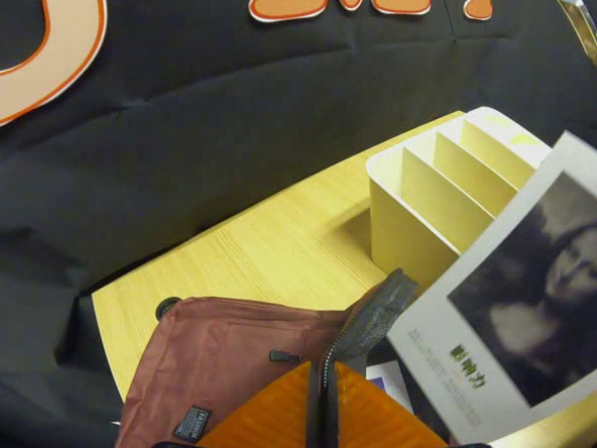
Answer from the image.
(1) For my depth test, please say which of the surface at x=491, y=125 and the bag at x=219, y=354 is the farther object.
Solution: surface at x=491, y=125
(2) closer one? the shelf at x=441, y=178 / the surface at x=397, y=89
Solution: shelf at x=441, y=178
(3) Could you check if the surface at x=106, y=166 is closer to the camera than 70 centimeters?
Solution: Yes.
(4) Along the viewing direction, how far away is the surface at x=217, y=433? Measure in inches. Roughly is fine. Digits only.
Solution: 3
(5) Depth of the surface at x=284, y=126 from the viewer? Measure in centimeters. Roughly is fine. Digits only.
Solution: 52
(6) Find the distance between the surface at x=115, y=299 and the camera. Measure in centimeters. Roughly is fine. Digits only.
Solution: 52
